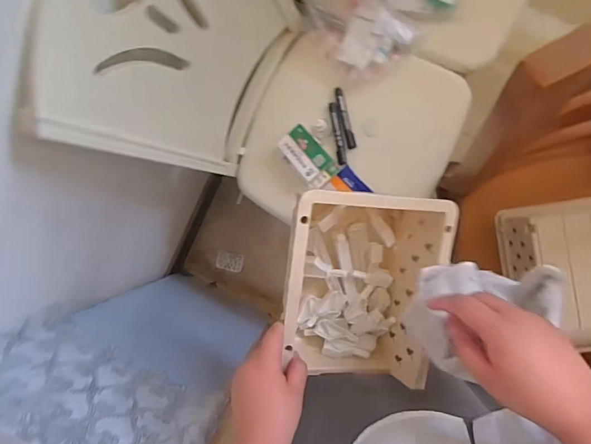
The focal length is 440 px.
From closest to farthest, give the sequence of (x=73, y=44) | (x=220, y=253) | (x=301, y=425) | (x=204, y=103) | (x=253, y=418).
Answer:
(x=253, y=418), (x=73, y=44), (x=301, y=425), (x=204, y=103), (x=220, y=253)

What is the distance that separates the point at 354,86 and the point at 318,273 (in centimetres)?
49.0

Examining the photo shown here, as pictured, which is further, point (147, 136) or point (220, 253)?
point (220, 253)

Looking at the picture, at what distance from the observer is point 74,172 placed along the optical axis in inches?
27.54

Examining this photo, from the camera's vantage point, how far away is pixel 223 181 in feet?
4.559

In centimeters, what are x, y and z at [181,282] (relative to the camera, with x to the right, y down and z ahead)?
(-36.1, 19.2, 139.4)

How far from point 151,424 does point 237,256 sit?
77.5 cm

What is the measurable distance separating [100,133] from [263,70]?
0.403m

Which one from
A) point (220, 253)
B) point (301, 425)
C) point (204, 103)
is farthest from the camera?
point (220, 253)

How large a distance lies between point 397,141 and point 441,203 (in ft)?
1.467

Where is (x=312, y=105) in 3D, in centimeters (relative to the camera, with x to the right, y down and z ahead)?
(3.7, -25.3, 95.8)

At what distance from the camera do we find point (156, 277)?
1.246 m

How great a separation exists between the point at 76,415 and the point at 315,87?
2.415 ft

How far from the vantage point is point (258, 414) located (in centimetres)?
47.0

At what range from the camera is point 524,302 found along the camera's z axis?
0.502 m

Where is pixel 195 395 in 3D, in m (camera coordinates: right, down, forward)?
(-0.175, 0.303, 0.770)

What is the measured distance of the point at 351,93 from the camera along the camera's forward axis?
938 mm

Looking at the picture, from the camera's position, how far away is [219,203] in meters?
1.409

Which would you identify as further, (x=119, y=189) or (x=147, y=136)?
(x=119, y=189)

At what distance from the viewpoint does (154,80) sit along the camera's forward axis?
679 mm

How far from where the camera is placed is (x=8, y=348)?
67.0 cm

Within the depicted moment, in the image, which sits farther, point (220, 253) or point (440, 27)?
point (220, 253)

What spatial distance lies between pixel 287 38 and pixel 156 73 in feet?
1.081
